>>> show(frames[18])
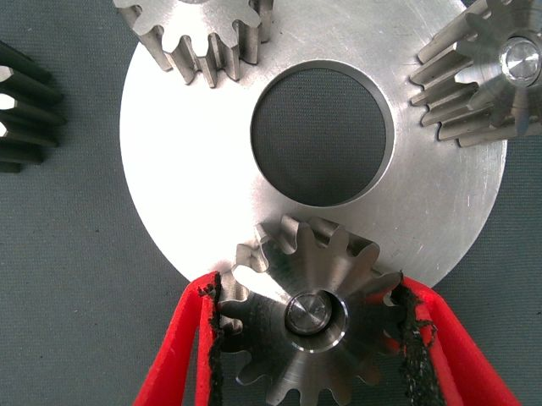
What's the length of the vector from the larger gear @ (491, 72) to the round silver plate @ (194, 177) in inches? 3.7 in
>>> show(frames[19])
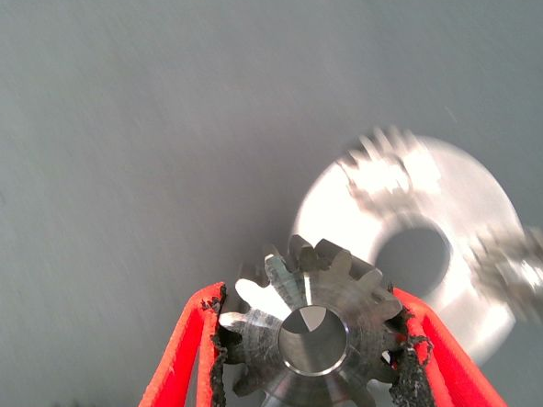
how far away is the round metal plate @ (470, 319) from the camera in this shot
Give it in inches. 8.4 in
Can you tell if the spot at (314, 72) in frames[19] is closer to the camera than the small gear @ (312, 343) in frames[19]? No
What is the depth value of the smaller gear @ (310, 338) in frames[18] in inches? 3.2 in
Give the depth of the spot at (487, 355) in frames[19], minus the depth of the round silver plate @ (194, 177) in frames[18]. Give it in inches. 4.2 in
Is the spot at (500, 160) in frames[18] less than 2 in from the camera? No
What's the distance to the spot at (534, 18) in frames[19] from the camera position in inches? 8.5 in
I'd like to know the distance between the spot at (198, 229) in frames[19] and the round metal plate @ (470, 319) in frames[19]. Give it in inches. 6.7 in
